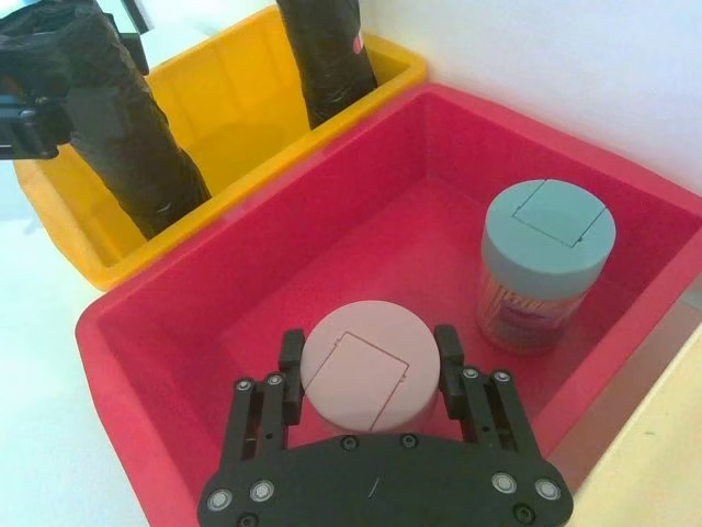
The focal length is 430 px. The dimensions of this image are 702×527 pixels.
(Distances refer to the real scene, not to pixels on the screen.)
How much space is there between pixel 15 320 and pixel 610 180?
379 mm

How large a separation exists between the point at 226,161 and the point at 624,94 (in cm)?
28.4

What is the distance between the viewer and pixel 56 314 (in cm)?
29.4

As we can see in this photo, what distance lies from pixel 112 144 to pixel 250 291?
0.352 ft

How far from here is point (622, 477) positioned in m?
0.19

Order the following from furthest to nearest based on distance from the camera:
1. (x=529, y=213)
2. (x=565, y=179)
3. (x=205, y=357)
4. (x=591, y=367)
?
1. (x=205, y=357)
2. (x=565, y=179)
3. (x=529, y=213)
4. (x=591, y=367)

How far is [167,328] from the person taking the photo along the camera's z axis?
22.8 centimetres

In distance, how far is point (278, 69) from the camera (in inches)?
14.98

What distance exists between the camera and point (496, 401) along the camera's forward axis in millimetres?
141

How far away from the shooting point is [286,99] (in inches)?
15.29

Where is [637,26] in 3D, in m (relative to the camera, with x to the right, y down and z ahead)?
(0.127, -0.105, 0.190)

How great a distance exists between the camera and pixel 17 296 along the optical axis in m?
0.31

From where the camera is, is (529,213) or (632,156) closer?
(529,213)

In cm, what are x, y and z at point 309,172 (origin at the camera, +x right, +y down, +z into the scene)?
(-2.4, -5.1, 24.1)

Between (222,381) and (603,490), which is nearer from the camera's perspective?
(603,490)

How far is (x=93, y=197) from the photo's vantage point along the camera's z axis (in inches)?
12.84

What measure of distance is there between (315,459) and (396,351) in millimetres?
53

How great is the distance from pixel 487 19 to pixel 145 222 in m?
0.22

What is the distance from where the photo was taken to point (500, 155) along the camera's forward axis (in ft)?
0.81

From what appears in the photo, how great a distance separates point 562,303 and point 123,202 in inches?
8.60

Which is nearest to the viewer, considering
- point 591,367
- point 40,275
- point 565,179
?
point 591,367

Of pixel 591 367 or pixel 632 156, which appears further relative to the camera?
pixel 632 156

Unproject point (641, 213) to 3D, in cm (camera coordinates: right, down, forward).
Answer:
(13.5, -2.3, 20.1)
